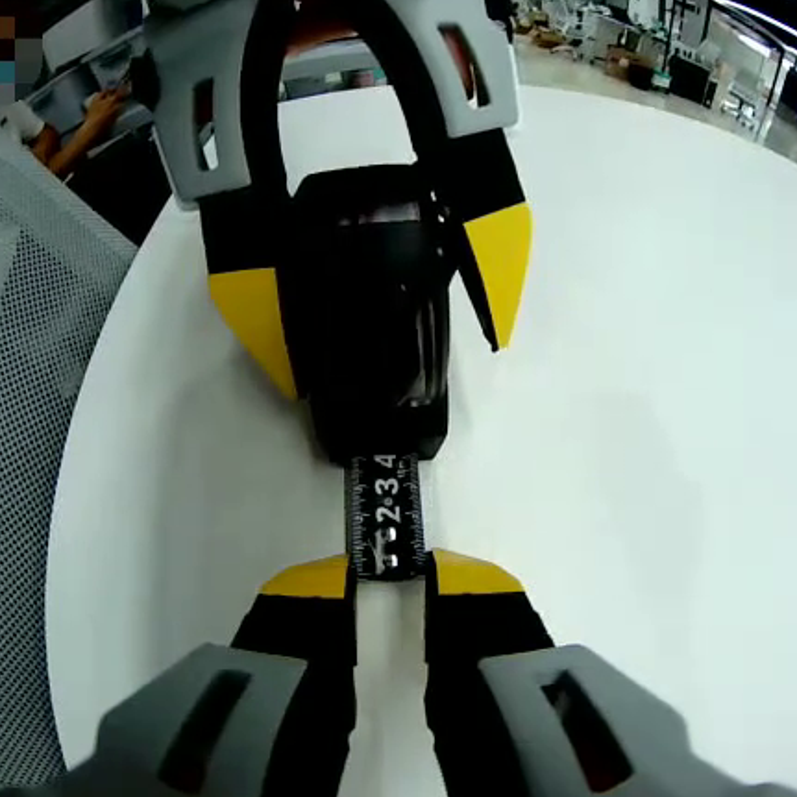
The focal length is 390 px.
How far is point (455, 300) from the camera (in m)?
0.18
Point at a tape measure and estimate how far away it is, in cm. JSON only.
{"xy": [381, 483], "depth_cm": 12.9}
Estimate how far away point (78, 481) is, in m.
0.14
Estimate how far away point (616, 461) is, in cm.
13.6
